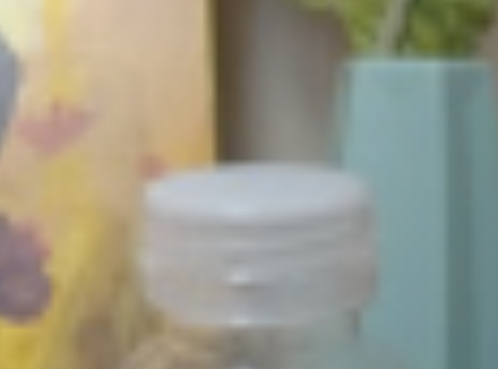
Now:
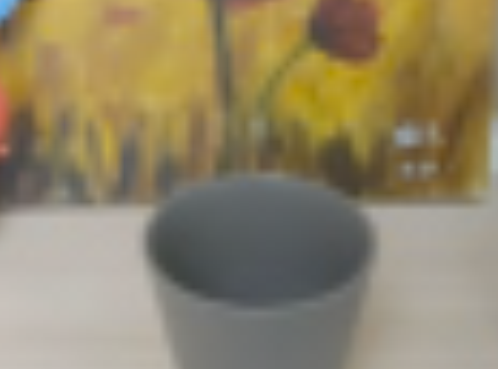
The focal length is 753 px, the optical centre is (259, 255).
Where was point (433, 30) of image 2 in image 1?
[124, 268]
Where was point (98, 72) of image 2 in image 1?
out of view
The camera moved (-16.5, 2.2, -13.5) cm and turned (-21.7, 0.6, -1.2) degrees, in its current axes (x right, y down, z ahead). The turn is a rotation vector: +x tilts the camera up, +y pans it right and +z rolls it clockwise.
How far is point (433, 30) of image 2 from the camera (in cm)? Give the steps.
In image 1: (124, 268)
Lens distortion: too large to triangulate
Depth ≈ 43.3 cm
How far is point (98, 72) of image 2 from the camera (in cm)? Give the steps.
In image 1: out of view, so can't triangulate
Depth ≈ 43.8 cm
